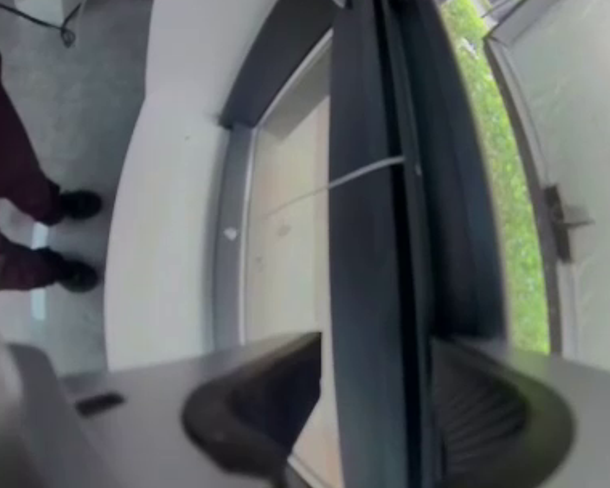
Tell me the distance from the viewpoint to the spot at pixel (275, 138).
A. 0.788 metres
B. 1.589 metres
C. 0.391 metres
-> A
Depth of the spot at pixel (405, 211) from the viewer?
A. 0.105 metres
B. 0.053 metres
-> A
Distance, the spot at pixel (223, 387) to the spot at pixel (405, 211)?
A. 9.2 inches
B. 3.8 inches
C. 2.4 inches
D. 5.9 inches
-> B
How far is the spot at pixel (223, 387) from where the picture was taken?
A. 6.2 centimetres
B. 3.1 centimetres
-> A
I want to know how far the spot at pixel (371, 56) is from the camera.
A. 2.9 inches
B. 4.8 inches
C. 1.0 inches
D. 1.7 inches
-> B
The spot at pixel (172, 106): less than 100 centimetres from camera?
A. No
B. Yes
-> B
